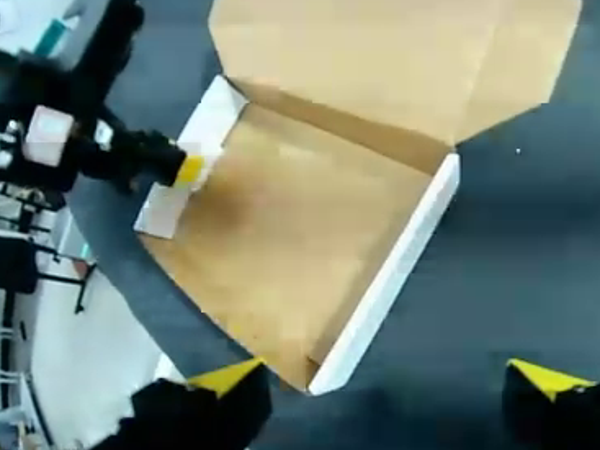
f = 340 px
The spot at pixel x=131, y=377 sits 137.4 centimetres from the camera.
The box @ x=295, y=216 has a depth from the camera of 23.5 centimetres.
The estimated depth of the spot at pixel x=599, y=30 from the camera is 16.3 centimetres.
From where the picture was taken, the spot at pixel x=447, y=223 is about 19.0 centimetres away.
